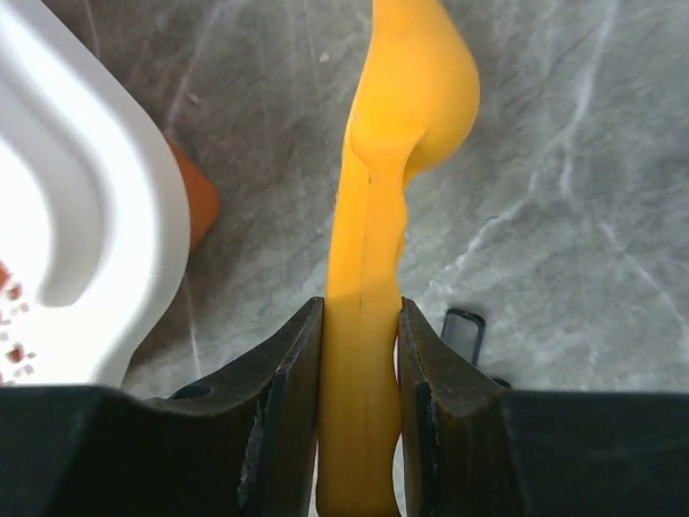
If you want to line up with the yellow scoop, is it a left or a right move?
right

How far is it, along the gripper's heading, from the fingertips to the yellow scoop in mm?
55 millimetres

